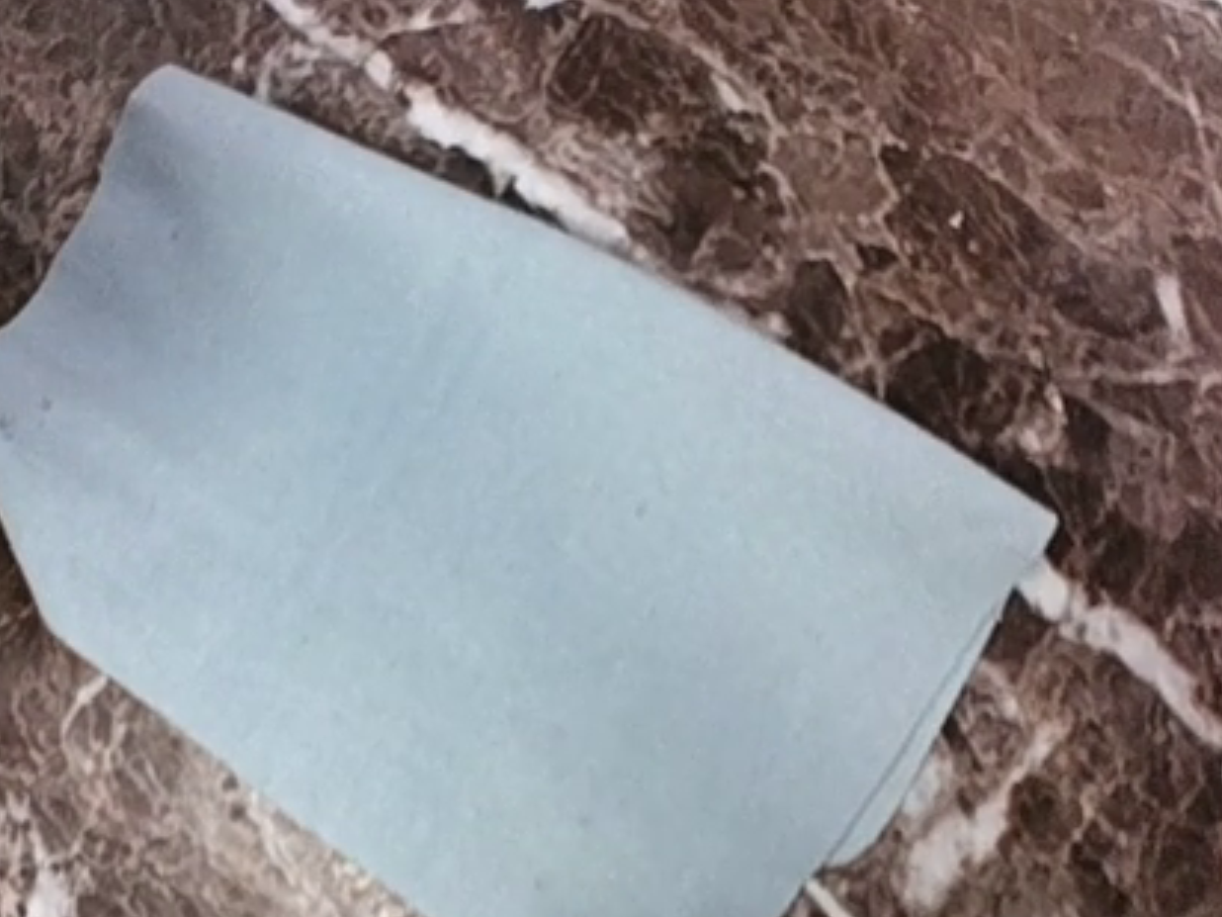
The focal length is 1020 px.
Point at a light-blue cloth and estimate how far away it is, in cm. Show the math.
Location: (547, 589)
Edge pixels: (285, 809), (633, 267)
Size in pixels = √((633 - 285)² + (809 - 267)²) = 644 px
Actual size ≈ 8.0 cm
Distance from the camera = focal length · actual size / size in pixels = 1020 · 8.0 / 644 = 12.7 cm
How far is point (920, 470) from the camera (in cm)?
11.3
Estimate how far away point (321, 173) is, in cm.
12.5
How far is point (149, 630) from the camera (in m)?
0.128
